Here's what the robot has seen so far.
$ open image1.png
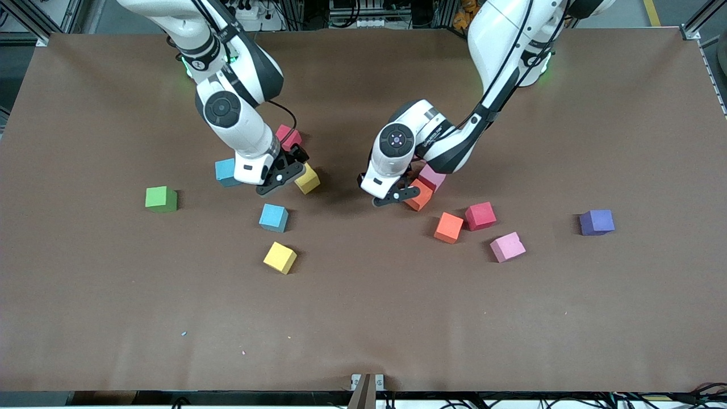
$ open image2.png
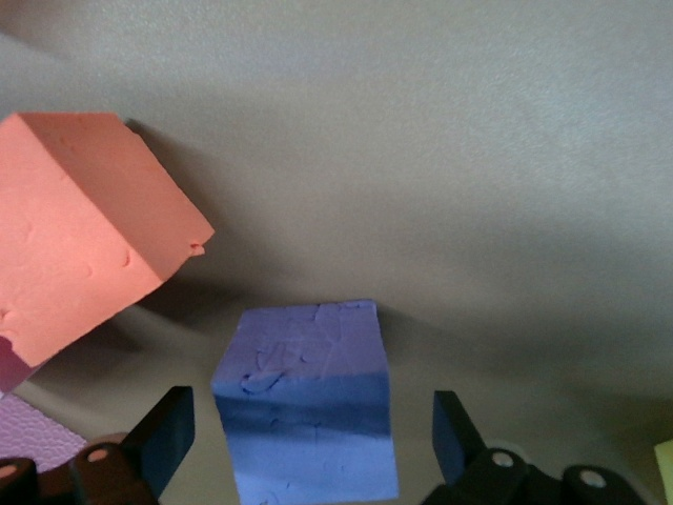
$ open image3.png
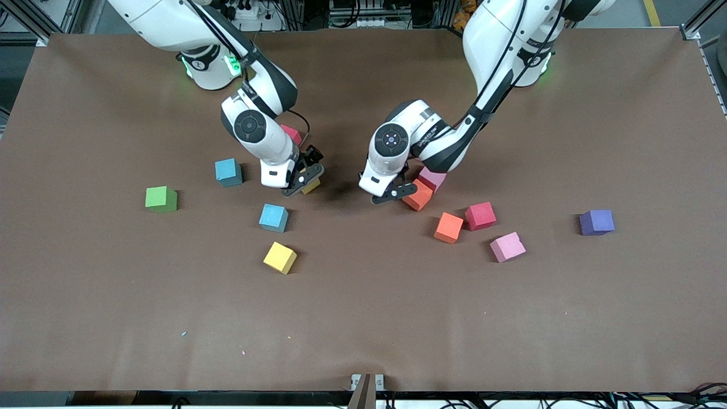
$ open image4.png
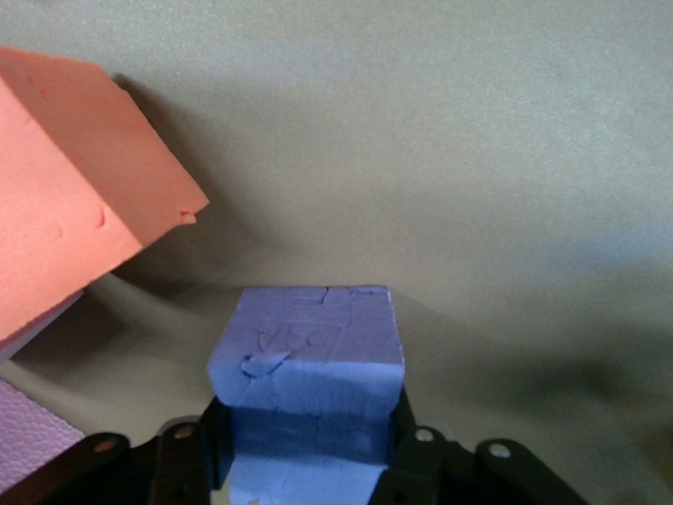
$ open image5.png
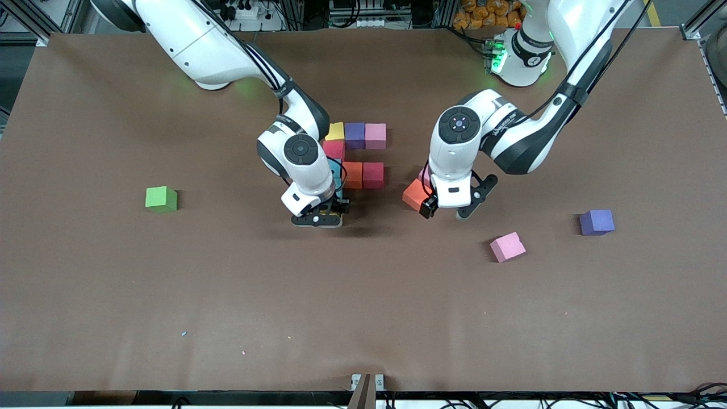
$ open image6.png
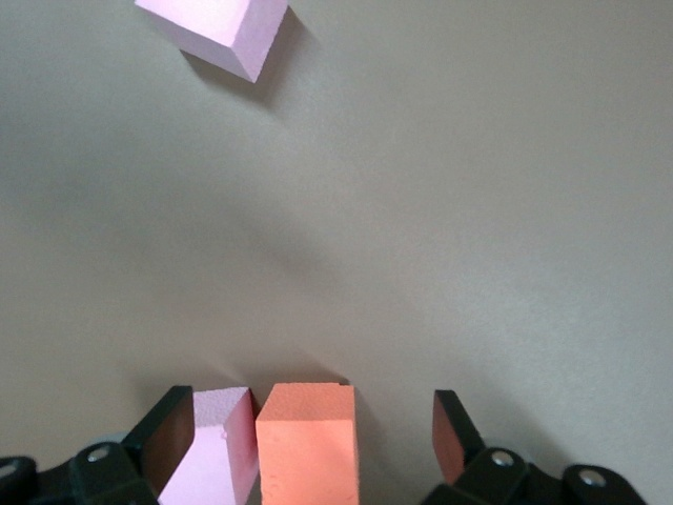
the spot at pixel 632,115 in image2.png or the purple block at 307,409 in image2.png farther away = The spot at pixel 632,115 in image2.png.
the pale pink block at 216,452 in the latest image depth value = 24.8 centimetres.
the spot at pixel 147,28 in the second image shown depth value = 15.7 centimetres.
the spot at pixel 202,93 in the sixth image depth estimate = 29.0 centimetres.
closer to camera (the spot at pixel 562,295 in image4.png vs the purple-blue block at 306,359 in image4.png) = The purple-blue block at 306,359 in image4.png.
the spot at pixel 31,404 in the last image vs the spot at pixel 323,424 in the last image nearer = The spot at pixel 323,424 in the last image.
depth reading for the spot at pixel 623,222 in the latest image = 28.2 centimetres.
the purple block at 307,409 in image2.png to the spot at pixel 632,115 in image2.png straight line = 17.3 centimetres.
